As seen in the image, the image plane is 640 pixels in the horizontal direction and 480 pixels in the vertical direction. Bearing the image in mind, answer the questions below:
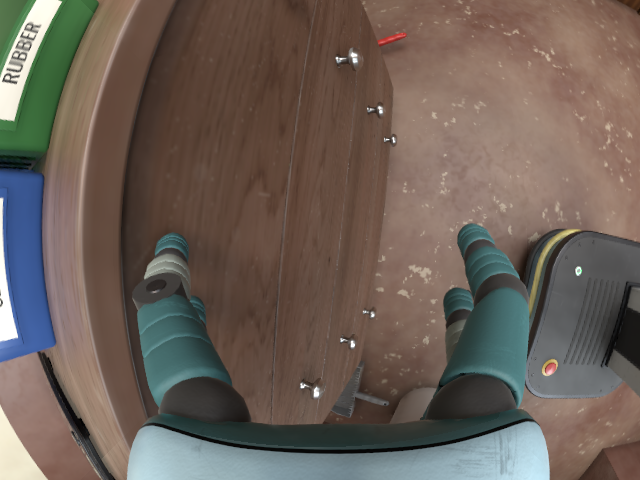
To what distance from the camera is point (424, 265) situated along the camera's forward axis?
0.77 m

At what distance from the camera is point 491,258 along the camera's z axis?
79mm

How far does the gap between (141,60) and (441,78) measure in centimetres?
91.3

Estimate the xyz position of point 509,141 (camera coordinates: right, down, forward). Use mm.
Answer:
(591, -307, 634)

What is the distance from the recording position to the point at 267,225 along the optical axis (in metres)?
0.22

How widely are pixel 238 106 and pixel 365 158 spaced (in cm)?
35.4

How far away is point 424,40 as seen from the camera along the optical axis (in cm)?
70.4

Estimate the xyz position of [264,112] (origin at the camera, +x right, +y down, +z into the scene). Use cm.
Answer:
(-4.3, -9.9, 18.6)

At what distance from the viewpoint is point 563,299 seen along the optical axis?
407mm

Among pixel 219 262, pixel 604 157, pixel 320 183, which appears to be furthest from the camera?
pixel 604 157

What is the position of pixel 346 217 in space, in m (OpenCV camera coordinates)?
(0.042, -0.036, 0.414)

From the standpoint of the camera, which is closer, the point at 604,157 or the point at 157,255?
the point at 157,255

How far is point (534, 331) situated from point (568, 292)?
0.12 meters

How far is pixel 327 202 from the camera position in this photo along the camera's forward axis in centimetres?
33.2

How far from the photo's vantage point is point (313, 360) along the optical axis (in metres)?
0.37

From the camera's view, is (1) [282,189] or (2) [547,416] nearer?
(1) [282,189]

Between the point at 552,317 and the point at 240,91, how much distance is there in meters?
0.70

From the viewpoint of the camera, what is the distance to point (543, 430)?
569 mm

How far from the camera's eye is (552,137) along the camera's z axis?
1.861 ft

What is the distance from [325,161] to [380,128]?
13.52 inches

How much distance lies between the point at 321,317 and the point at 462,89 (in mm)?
821

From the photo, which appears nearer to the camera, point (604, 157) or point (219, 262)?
point (219, 262)

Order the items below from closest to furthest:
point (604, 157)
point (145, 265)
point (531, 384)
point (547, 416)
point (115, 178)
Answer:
point (115, 178)
point (145, 265)
point (531, 384)
point (604, 157)
point (547, 416)
